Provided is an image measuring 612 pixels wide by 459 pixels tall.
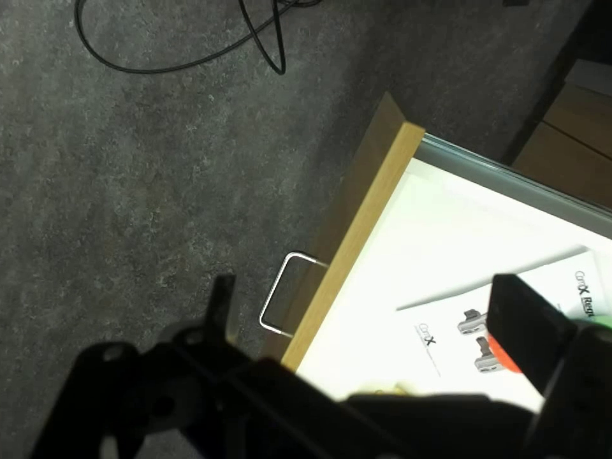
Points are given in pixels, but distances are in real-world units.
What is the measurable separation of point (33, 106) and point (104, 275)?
1.805 feet

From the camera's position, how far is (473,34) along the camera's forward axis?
1.084m

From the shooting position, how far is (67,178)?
4.395ft

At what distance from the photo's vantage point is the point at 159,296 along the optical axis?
147.9 cm

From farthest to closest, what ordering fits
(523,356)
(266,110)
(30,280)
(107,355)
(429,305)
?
(30,280), (266,110), (429,305), (523,356), (107,355)

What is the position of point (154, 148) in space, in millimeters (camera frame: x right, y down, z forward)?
(-420, -224, 1270)

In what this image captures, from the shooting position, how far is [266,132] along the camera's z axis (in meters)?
1.219

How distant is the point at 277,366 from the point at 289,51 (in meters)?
1.131

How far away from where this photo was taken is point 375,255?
524mm

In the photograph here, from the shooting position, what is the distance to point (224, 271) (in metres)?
1.412

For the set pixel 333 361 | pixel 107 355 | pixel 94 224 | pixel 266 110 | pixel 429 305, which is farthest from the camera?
pixel 94 224

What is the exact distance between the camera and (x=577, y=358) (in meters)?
0.105

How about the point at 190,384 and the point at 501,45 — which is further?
the point at 501,45

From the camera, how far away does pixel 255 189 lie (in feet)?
4.224

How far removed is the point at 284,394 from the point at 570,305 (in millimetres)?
533

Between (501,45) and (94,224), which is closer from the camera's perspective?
(501,45)

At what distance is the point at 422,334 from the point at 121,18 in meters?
1.049

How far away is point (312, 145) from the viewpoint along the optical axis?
1.221 meters

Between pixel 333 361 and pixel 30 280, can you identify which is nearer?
pixel 333 361

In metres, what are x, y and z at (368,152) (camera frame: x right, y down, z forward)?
(0.058, -0.073, 0.447)

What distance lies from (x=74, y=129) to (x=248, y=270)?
25.18 inches

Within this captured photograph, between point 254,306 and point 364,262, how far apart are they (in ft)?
3.187

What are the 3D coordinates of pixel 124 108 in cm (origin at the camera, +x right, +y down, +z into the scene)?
(-49.0, -32.7, 123.1)
